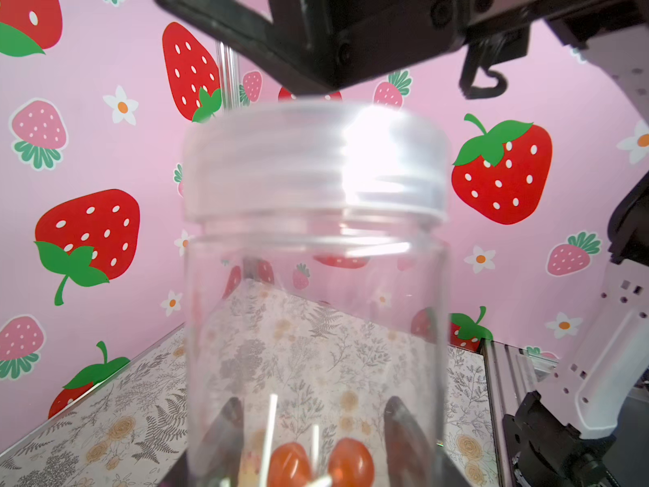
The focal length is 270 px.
### distance from camera to the point at (27, 290)?
The camera is 17.0 inches from the point at (27, 290).

### From this vantage point, how far off is the point at (603, 242)?
The camera is 20.7 inches from the point at (603, 242).

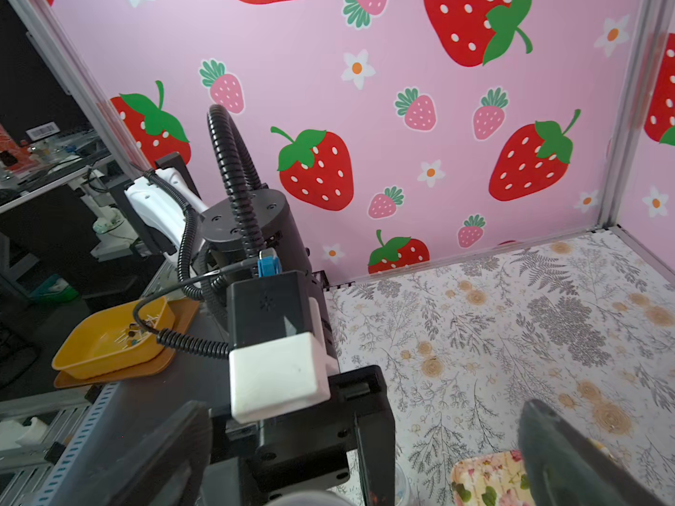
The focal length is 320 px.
### distance from camera to the point at (179, 376)?
The camera is 29.4 inches from the point at (179, 376).

### From this vantage point, how far off is the point at (192, 492)?
The camera is 3.7 inches from the point at (192, 492).

